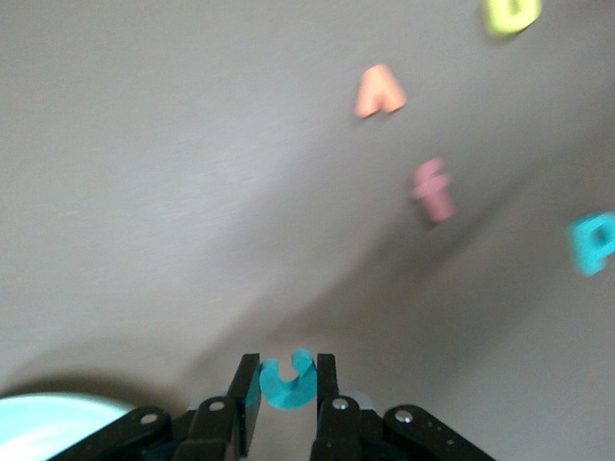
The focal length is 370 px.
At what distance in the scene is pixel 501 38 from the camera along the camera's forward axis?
20.1 centimetres

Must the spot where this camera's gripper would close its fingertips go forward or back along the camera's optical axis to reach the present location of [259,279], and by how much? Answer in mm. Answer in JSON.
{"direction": "forward", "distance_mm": 47}

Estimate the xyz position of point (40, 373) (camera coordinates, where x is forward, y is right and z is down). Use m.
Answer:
(0.212, -0.155, 0.080)

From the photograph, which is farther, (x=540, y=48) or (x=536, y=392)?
(x=536, y=392)

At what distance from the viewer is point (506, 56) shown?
0.202 meters

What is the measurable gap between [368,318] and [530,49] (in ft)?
0.571

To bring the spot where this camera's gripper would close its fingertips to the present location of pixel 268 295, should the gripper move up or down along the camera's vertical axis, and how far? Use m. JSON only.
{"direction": "up", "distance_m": 0.028}

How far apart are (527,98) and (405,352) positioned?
0.160m

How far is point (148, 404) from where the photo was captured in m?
0.216

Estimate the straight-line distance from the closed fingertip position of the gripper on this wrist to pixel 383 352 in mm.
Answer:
77

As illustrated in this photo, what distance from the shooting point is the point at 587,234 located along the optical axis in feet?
0.683

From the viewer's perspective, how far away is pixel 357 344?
218 millimetres

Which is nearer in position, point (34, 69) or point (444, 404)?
point (34, 69)

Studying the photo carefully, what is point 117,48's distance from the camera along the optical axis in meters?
0.195

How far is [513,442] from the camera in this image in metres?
0.228

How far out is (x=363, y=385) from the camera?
220mm

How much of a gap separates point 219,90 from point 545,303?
0.223m

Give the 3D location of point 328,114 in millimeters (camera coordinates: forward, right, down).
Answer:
(202, 10, -65)

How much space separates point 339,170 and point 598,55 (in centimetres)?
15.6

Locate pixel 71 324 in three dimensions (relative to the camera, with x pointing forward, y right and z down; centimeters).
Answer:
(21.0, -13.6, 5.1)

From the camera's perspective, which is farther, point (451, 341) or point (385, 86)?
point (451, 341)

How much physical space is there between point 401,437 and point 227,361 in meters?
0.137

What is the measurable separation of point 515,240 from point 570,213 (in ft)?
0.116

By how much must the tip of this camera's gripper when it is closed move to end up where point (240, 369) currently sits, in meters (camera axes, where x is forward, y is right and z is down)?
(-0.019, -0.017, -0.009)

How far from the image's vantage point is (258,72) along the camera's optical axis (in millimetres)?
199
